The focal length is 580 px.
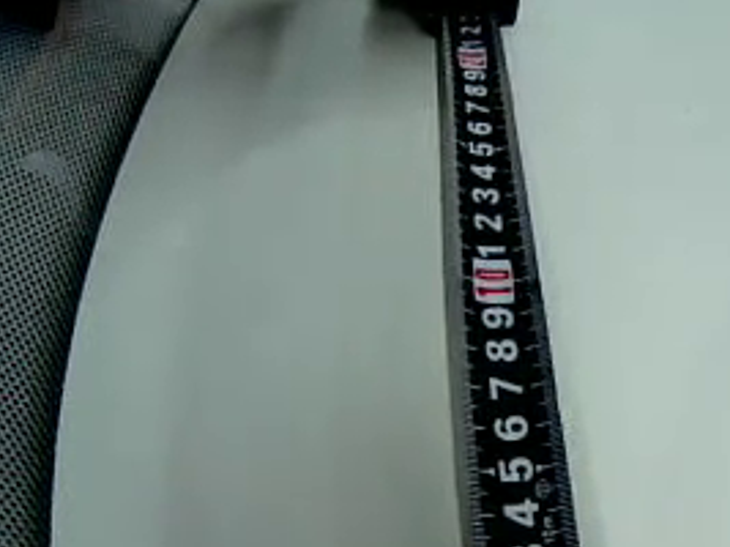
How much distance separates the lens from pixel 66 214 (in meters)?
0.266

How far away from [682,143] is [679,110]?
17mm

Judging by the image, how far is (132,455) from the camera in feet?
0.573

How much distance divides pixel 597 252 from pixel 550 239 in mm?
14

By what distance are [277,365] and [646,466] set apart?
10.7 centimetres

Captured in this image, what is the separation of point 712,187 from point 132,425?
201 mm

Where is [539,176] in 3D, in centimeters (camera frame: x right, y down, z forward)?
(5.3, -3.2, 17.5)

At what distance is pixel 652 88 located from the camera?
0.183 meters

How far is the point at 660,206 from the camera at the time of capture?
0.512 ft

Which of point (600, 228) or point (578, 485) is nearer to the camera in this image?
point (578, 485)

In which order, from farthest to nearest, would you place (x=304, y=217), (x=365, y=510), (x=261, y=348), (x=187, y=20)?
(x=187, y=20), (x=304, y=217), (x=261, y=348), (x=365, y=510)

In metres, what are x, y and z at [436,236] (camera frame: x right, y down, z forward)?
(0.021, -0.011, 0.176)

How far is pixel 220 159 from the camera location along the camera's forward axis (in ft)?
0.764

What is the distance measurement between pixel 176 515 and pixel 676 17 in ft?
0.851

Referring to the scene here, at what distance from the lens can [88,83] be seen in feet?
0.951

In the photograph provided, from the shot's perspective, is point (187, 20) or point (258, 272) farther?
point (187, 20)

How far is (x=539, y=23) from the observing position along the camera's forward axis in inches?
8.63

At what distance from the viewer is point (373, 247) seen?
18.1cm

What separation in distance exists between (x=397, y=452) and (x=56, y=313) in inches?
7.41

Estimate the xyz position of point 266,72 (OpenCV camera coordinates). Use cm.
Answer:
(-5.0, -9.3, 25.8)

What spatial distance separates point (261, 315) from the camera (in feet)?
0.599

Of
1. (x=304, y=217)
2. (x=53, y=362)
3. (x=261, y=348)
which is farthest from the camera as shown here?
(x=53, y=362)

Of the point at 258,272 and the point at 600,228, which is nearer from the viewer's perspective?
the point at 600,228
